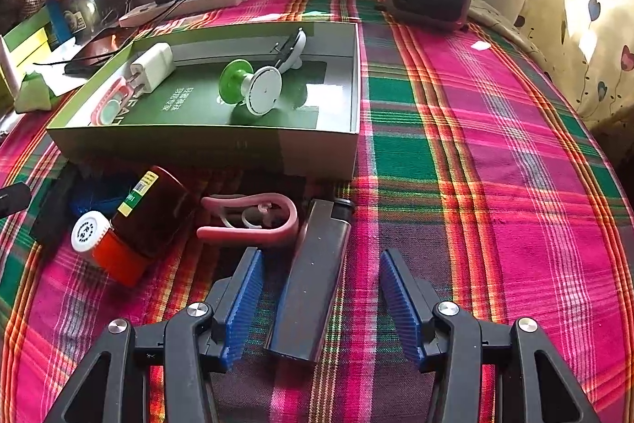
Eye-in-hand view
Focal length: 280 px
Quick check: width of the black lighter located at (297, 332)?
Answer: That'd be about 2.0cm.
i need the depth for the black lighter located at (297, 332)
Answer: I'd estimate 9.7cm.
